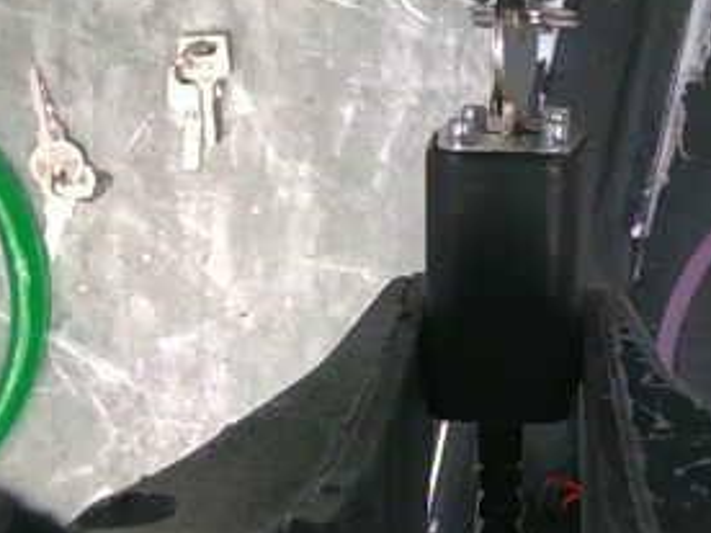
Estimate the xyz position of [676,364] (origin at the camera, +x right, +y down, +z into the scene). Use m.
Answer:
(0.133, 0.041, 0.450)

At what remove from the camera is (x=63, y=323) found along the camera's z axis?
17.69 inches

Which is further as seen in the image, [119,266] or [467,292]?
[119,266]

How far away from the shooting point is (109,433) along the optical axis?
1.501 ft

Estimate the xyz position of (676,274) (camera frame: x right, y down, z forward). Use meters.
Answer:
(0.132, 0.004, 0.443)

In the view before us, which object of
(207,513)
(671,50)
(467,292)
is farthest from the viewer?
(671,50)

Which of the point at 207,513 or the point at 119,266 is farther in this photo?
the point at 119,266

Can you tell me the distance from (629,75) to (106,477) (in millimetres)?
257

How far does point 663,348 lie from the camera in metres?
0.447

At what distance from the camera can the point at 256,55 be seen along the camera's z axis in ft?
1.417

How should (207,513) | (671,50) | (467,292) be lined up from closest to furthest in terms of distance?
1. (207,513)
2. (467,292)
3. (671,50)

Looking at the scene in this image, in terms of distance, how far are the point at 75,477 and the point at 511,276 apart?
36.8 centimetres

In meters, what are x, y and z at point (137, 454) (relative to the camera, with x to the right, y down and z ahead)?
(-0.081, 0.072, 0.459)

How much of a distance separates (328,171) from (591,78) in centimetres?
11.0

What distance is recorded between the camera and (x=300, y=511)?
78mm

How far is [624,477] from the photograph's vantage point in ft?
0.278

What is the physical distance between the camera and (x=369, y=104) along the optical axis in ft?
1.427

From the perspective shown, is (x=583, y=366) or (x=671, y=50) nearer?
(x=583, y=366)

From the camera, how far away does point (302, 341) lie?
0.452 metres

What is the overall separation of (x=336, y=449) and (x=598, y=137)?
0.364 m

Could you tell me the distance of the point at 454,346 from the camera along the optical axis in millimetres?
125
